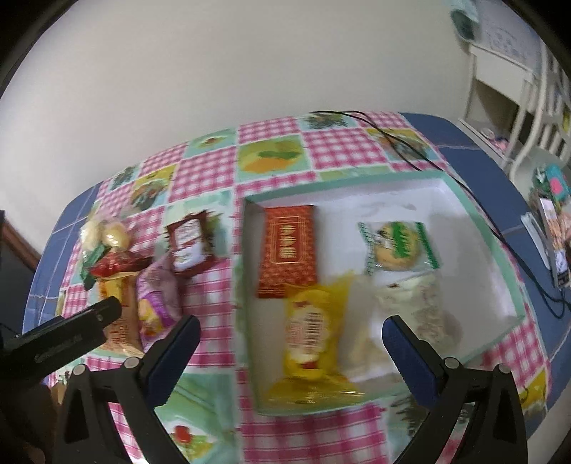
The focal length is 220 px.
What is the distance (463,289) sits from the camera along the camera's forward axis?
0.607 feet

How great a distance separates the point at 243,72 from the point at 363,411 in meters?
0.566

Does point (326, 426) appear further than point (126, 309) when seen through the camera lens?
No

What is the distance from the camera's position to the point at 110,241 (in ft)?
0.864

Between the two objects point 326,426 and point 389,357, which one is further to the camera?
point 389,357

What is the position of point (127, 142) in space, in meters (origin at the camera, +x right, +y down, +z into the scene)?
(-0.410, -0.275, 0.394)

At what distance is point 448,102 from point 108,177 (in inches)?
38.90

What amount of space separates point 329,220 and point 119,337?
279mm

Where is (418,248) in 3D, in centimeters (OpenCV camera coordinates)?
(13.1, -0.3, 19.7)

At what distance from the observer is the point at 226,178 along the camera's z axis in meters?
0.328

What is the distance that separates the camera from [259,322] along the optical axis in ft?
0.659

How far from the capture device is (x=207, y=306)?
220 millimetres

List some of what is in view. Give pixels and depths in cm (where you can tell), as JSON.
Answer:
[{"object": "black cable", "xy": [409, 144]}, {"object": "yellow packet", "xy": [314, 332], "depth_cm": 14.2}, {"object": "green biscuit packet", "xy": [400, 246], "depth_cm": 20.0}, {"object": "red packet", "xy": [289, 250], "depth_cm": 22.9}, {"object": "white packet", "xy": [421, 311], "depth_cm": 16.6}, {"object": "teal-rimmed white box", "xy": [500, 257]}]

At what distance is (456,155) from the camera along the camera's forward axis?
31.7 centimetres

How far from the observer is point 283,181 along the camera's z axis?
309mm

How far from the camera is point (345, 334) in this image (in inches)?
7.28

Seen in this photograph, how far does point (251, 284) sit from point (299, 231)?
78 millimetres
